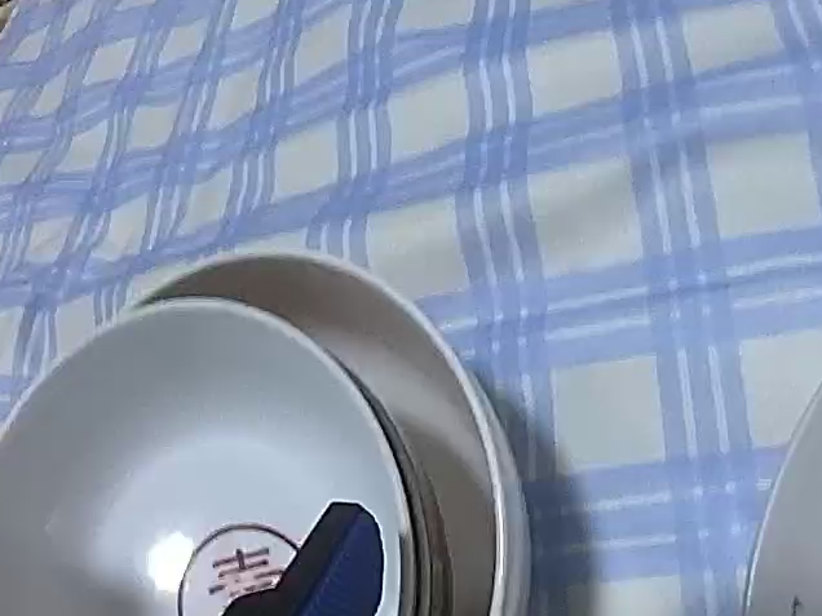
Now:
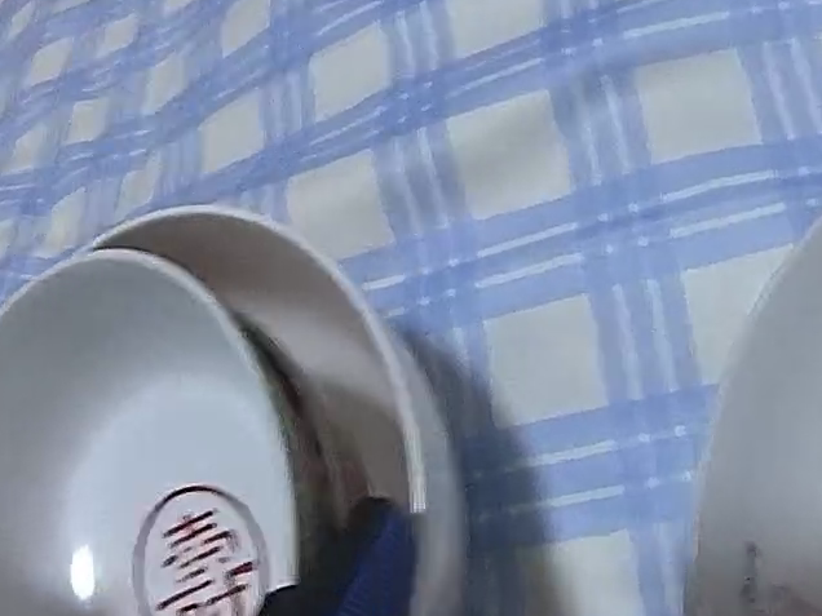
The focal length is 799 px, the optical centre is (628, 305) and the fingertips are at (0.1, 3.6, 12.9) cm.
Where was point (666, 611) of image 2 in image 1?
out of view
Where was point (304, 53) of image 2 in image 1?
[382, 90]
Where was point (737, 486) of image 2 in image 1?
[788, 547]
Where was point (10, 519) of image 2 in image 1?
[83, 526]
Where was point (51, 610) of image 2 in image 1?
[99, 614]
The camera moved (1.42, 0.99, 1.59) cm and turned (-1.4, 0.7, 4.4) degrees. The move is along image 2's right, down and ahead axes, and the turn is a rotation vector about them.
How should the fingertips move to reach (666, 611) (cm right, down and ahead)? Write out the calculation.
Match in image 1: out of view, so can't triangulate
Depth ≈ 15.7 cm
Right of the camera ≈ 0.8 cm
Down from the camera ≈ 6.4 cm
Offset = (right, down, depth) − fingertips = (0.8, 6.4, 15.7) − (0.1, 3.6, 12.9) = (0.7, 2.8, 2.8) cm
Would closing now pinch that exact spot? no
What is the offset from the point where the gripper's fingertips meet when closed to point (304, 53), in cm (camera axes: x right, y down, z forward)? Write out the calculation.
Match in image 1: (382, 90)
Lens distortion: too large to triangulate
Depth ≈ 24.2 cm
Right of the camera ≈ -10.8 cm
Down from the camera ≈ -8.4 cm
Offset = (right, down, depth) − fingertips = (-10.8, -8.4, 24.2) − (0.1, 3.6, 12.9) = (-10.9, -12.0, 11.3) cm
Would closing now pinch that exact spot? no
